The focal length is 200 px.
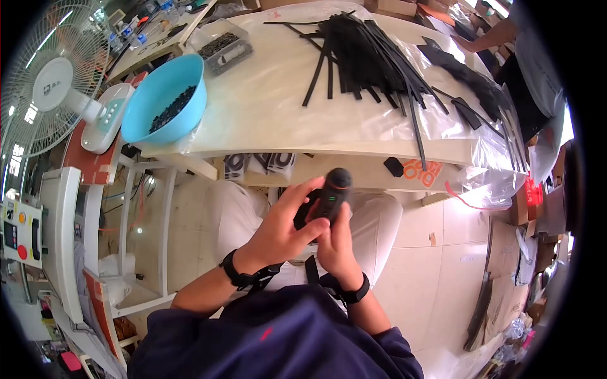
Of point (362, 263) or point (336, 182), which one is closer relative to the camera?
point (336, 182)

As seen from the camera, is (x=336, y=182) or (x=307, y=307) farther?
(x=307, y=307)

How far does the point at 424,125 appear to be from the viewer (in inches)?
12.14

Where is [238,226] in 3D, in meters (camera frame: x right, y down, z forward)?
(-0.128, 0.113, 0.546)

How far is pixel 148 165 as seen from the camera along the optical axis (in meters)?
1.021

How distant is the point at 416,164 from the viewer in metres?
0.638

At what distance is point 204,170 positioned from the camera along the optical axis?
2.097 ft

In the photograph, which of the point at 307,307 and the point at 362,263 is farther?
the point at 362,263

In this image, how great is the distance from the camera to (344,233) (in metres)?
0.281

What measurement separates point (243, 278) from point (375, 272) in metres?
0.380

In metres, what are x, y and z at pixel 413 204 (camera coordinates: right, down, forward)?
(0.785, 0.097, 0.973)

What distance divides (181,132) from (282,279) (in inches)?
16.83

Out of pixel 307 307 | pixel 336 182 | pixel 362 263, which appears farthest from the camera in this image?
pixel 362 263

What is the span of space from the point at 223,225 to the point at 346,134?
1.355 ft

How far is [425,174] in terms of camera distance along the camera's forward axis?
1.989 ft

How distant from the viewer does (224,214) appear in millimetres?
552

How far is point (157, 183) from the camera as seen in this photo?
4.005ft

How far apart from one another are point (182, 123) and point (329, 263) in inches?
14.09

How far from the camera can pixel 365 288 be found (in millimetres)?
303

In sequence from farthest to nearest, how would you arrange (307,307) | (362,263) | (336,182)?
(362,263) > (307,307) > (336,182)

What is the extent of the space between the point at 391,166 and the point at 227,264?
657 millimetres

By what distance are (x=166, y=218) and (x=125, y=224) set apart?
451mm

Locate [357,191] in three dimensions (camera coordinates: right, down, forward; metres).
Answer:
(0.304, 0.017, 0.751)
